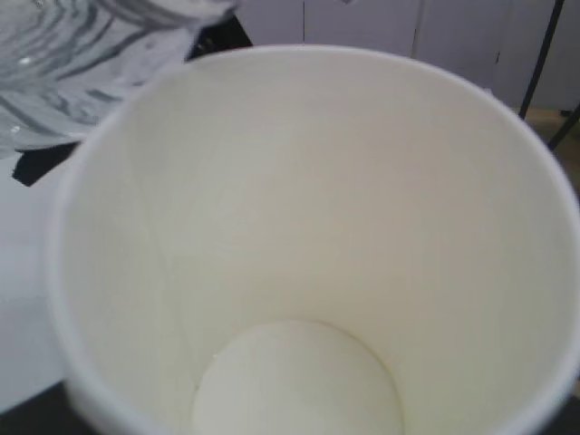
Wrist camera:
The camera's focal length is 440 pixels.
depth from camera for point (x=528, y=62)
1.77m
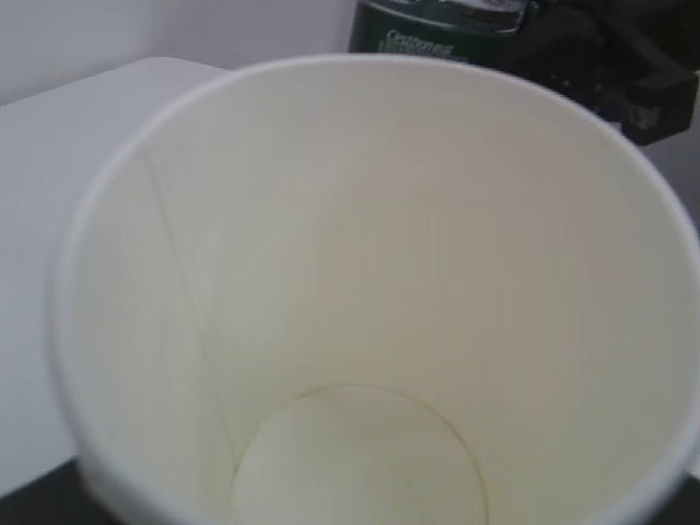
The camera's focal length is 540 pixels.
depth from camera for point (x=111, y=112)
0.52m
